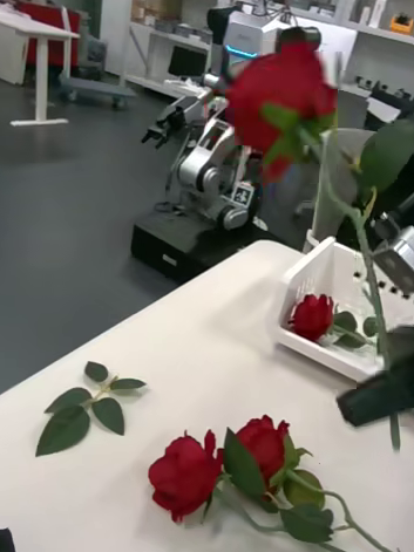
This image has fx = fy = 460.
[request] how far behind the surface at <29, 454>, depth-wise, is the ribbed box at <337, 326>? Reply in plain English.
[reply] 11.8 inches.
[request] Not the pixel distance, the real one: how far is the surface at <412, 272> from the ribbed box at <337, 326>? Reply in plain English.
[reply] Looks like 19.2 inches.
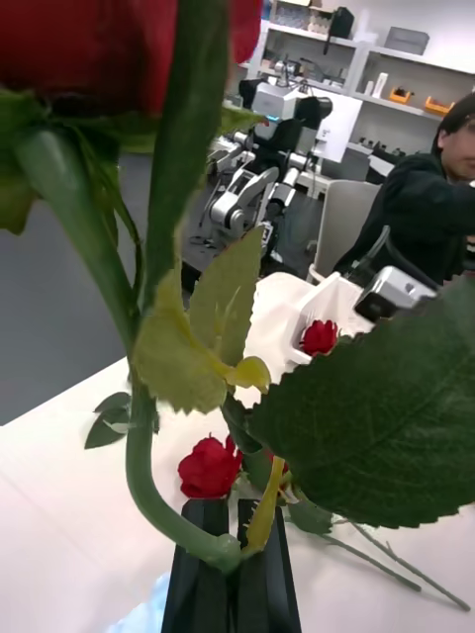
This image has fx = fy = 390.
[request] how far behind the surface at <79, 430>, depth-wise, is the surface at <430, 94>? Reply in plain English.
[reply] 129.0 inches.
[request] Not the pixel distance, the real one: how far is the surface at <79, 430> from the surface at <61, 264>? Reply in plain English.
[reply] Looks like 84.3 inches.
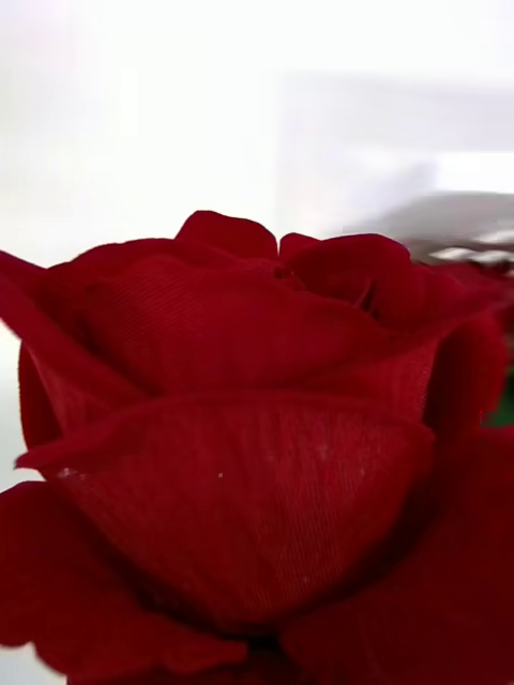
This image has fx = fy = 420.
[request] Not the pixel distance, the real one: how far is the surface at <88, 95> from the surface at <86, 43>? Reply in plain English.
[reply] Looks like 1.2 inches.
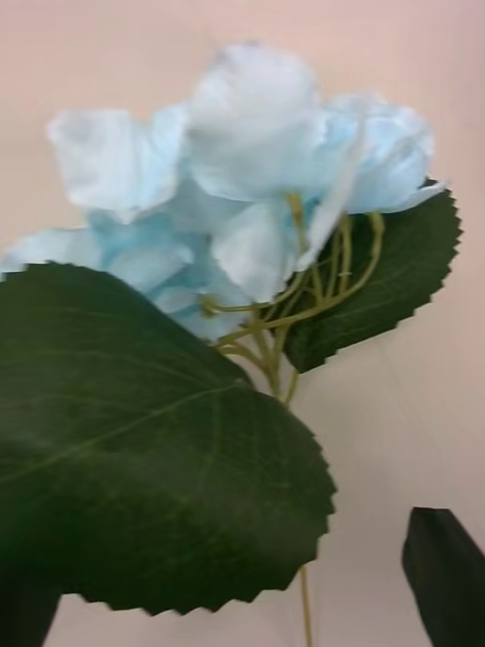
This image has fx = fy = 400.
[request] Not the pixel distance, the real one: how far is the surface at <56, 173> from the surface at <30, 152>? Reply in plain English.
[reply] Looks like 0.5 inches.
